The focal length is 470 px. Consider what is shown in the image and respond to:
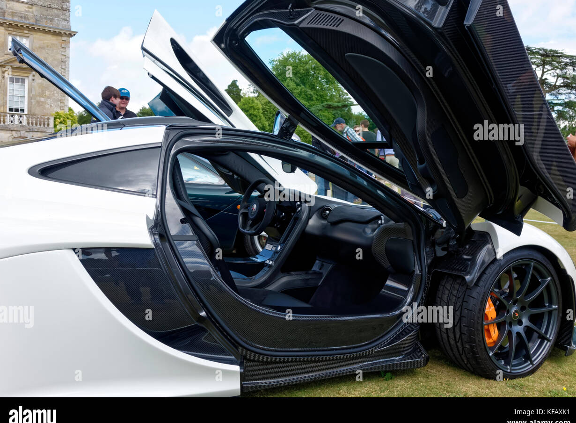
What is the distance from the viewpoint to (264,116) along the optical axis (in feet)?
63.7

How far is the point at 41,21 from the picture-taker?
3525cm

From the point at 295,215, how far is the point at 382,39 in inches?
59.5

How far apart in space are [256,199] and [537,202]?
1518 mm

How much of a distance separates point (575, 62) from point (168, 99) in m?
54.9

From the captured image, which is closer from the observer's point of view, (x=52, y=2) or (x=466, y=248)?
(x=466, y=248)

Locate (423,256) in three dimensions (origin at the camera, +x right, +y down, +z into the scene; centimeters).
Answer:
(72, 24, 249)

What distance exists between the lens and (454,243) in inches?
100

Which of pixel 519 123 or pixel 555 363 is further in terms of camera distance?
pixel 555 363

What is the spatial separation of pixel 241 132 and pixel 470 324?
1505mm

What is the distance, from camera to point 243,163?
339 cm

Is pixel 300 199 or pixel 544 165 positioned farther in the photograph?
pixel 300 199

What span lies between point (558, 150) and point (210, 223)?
9.78ft

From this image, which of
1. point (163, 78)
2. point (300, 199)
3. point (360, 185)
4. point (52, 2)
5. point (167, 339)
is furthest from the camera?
point (52, 2)

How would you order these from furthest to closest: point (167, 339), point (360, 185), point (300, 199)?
point (300, 199), point (360, 185), point (167, 339)

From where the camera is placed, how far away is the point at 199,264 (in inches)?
73.0

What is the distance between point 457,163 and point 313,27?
2.93 ft

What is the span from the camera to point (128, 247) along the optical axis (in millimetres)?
1693

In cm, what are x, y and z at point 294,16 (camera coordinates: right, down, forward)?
(2, -81, 194)

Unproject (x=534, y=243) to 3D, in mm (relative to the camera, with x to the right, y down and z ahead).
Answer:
(1352, 178, 2566)

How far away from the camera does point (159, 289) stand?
5.74 feet

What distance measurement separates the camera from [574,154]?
4.94 m

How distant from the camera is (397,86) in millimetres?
1992
